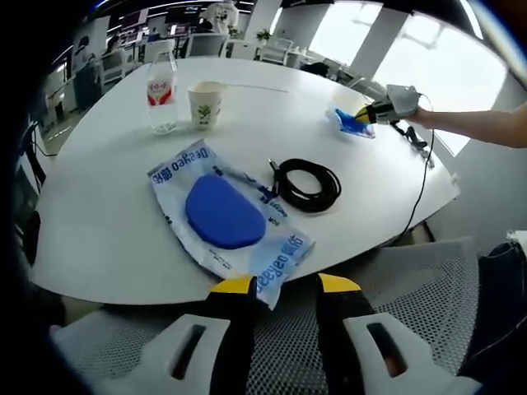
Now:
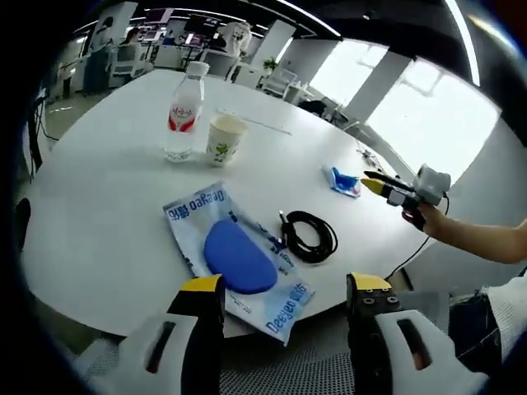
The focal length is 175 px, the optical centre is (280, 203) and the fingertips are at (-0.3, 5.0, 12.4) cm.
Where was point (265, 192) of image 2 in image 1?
[256, 144]
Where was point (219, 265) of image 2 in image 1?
[201, 220]
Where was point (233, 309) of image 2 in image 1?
[210, 264]
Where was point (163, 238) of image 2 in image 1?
[148, 202]
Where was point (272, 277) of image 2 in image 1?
[260, 229]
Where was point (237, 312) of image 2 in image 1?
[215, 268]
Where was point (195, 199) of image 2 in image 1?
[177, 160]
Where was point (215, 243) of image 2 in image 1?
[197, 198]
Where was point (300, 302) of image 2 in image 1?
[294, 256]
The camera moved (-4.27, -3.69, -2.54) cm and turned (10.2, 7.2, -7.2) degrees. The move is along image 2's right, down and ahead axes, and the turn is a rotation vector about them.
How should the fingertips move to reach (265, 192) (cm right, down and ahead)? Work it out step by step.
In image 1: (256, 144)
Lens distortion: small
With the camera's turn undone = (256, 144) rotated by (-10.2, -7.2, 7.2) degrees = (240, 172)
Disparity in x = 240 − 265 = -25 px
Pixels from centre = 240 − 280 = -40 px
Depth = (focal length × move right − pixels from centre × move ahead) ÷ disparity = (175 × (-4.27) − (-40) × (-2.54)) ÷ (-25) = (-747.25 − 101.6) ÷ (-25) = -848.85 ÷ (-25) = 34.0 cm
Right of the camera = (x − centre x) × depth ÷ focal length = (265 − 280) × 34.0 ÷ 175 = -2.9 cm
Down from the camera = (y − centre y) × depth ÷ focal length = (192 − 203) × 34.0 ÷ 175 = -2.1 cm
From the fingertips = (right, down, depth) − fingertips = (-2.9, -2.1, 34.0) − (-0.3, 5.0, 12.4) = (-2.6, -7.1, 21.6) cm
Between the fingers? no
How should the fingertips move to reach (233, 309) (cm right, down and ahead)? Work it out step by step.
In image 1: (210, 264)
Lens distortion: large, but it has little effect on this depth
With the camera's turn undone = (210, 264) rotated by (-10.2, -7.2, 7.2) degrees = (165, 295)
Disparity in x = 165 − 233 = -68 px
Pixels from centre = 165 − 280 = -115 px
Depth = (focal length × move right − pixels from centre × move ahead) ÷ disparity = (175 × (-4.27) − (-115) × (-2.54)) ÷ (-68) = (-747.25 − 292.1) ÷ (-68) = -1039.35 ÷ (-68) = 15.3 cm
Right of the camera ≈ -4.9 cm
Down from the camera ≈ 11.0 cm
From the fingertips = (right, down, depth) − fingertips = (-4.9, 11.0, 15.3) − (-0.3, 5.0, 12.4) = (-4.6, 6.0, 2.9) cm
Between the fingers? no
